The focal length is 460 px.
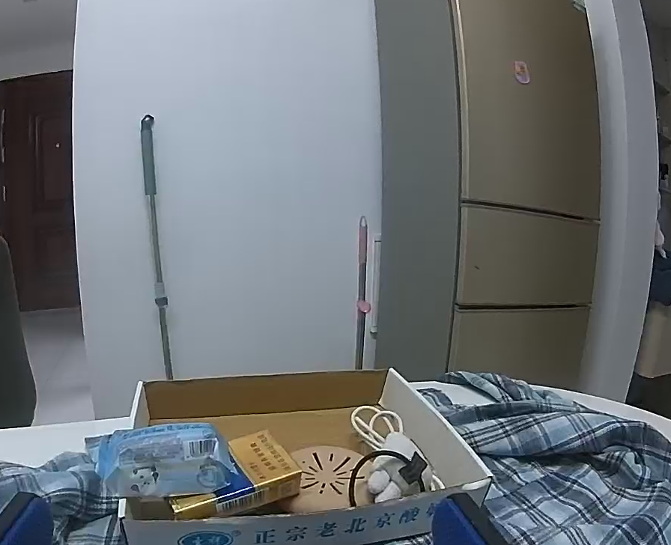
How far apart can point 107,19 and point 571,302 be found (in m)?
1.579

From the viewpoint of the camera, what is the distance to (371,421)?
37.6cm

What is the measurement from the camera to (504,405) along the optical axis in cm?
41.4

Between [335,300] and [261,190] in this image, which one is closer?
[261,190]

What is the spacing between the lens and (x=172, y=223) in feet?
4.248

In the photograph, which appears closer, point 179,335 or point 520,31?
point 520,31

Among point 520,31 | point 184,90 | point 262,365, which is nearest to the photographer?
point 520,31

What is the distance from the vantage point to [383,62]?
4.603ft

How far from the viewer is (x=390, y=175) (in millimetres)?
1423

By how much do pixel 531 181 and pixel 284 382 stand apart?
0.945m

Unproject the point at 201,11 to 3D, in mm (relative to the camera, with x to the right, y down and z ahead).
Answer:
(-358, -831, 1226)

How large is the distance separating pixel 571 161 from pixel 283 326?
101.8cm

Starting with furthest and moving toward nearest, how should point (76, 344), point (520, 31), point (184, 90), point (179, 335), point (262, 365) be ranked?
point (76, 344)
point (262, 365)
point (179, 335)
point (184, 90)
point (520, 31)

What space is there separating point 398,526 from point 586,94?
51.78 inches

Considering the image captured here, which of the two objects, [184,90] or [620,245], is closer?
[184,90]

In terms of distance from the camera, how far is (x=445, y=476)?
0.327 m

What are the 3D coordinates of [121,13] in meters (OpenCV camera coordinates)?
(-0.584, -0.832, 1.140)

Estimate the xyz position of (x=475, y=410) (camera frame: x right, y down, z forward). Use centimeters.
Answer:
(14.1, 12.7, 42.3)

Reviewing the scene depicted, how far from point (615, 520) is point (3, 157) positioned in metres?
4.320

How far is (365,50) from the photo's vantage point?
141.8 cm

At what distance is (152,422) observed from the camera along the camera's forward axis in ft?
1.219

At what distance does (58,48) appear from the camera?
10.269 feet

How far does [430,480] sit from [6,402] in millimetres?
1015
